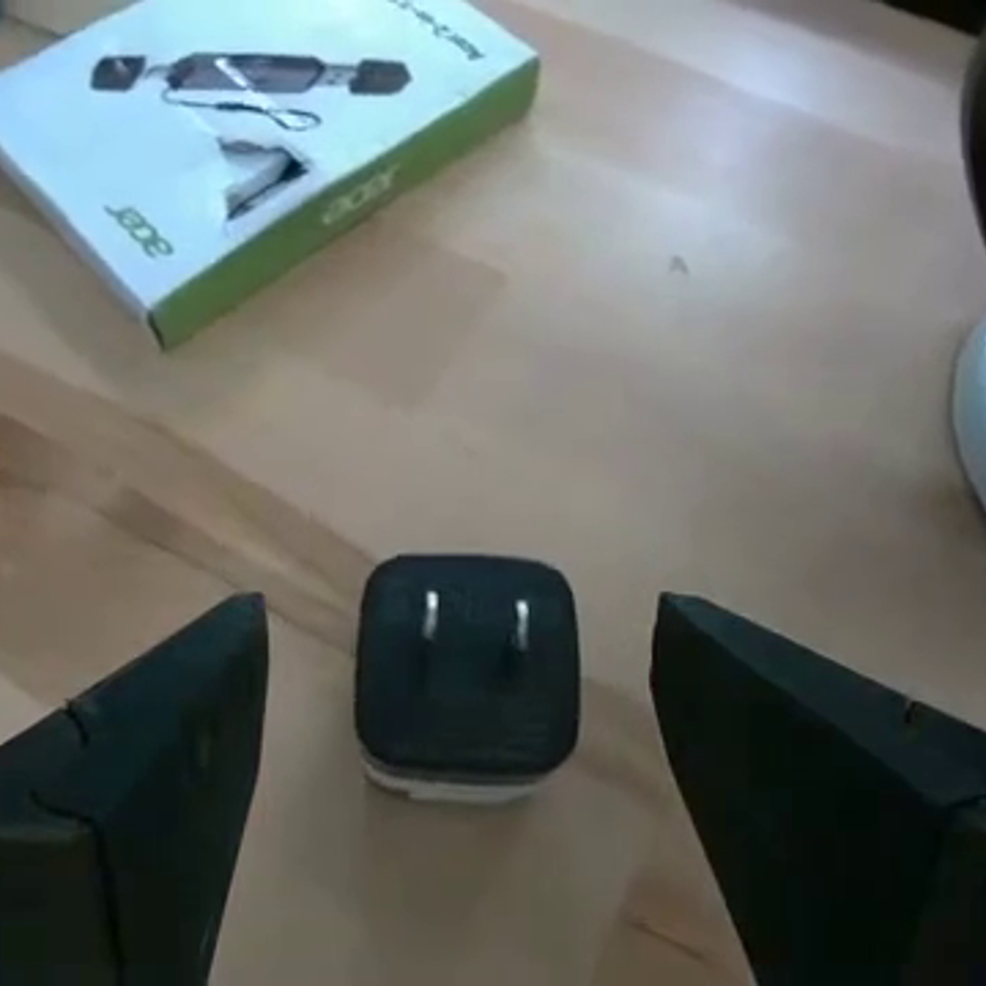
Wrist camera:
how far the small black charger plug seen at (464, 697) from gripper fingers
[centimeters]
1.5 centimeters
